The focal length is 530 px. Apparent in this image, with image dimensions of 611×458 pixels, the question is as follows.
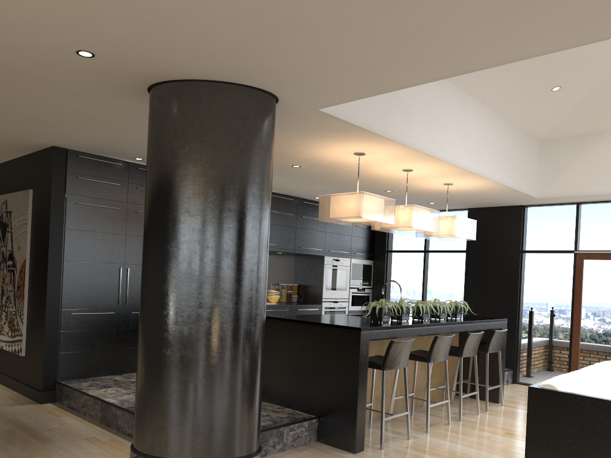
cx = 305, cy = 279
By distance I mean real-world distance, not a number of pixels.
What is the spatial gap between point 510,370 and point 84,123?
262 inches

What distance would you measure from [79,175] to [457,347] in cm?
468

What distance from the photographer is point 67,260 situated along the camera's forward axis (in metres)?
5.69

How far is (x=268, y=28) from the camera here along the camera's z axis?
8.85 ft

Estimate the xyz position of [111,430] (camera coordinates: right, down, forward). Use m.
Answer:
(-1.76, 1.37, 4.78)

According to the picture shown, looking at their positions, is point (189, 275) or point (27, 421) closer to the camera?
point (189, 275)

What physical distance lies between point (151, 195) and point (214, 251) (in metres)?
0.60

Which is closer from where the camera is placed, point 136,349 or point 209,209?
point 209,209

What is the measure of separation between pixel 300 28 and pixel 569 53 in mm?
3829

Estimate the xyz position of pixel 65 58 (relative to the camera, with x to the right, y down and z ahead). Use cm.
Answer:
(-146, -135, 321)

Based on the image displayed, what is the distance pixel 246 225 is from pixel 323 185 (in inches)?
150

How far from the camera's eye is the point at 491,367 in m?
6.70

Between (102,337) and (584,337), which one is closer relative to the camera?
(102,337)

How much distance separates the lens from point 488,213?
27.5 ft

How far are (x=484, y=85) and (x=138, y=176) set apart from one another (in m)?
4.04

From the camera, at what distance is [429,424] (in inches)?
216

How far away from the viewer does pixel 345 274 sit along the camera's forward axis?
925 cm

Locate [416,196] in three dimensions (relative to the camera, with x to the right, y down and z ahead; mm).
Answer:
(1621, -1216, 7715)

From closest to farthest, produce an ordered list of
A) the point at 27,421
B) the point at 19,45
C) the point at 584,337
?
the point at 19,45 → the point at 27,421 → the point at 584,337

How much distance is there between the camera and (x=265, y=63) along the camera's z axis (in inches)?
124

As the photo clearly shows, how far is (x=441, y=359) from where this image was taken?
5359 millimetres

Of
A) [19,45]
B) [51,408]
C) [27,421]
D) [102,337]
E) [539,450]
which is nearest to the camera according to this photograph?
[19,45]

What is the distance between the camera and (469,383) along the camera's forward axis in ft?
21.6
